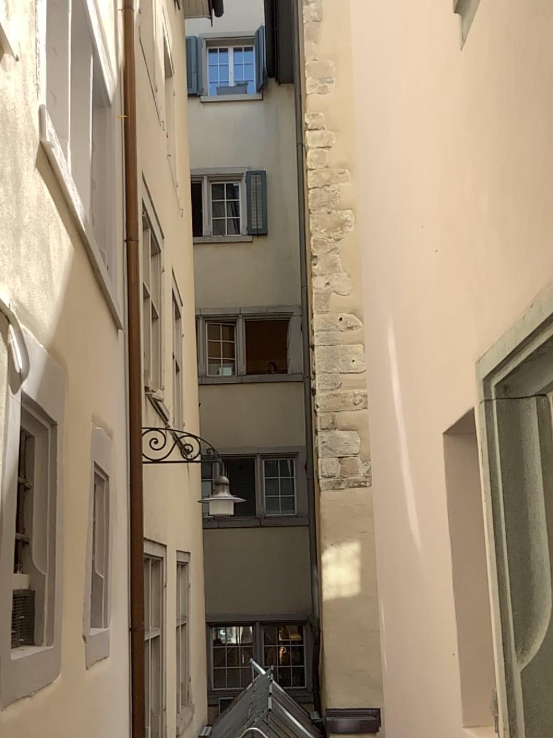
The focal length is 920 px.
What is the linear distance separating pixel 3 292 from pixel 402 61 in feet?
8.25

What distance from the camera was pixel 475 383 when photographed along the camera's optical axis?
330 cm

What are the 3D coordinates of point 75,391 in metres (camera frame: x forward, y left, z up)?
(4.42, 0.97, -0.11)

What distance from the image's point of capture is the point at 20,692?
315 cm

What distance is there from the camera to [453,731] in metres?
3.63

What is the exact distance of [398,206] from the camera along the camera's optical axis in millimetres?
4935

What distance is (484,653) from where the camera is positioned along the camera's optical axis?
137 inches

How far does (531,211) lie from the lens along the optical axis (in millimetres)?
2574

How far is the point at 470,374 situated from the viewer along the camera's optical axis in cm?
338

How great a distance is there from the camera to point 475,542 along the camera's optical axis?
360 cm

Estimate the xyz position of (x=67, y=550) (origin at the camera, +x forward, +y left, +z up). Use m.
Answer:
(4.12, 0.96, -0.83)

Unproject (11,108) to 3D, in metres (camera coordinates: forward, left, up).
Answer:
(3.40, 0.97, 0.95)

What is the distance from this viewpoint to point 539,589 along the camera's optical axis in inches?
114

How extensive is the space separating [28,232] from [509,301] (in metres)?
1.94
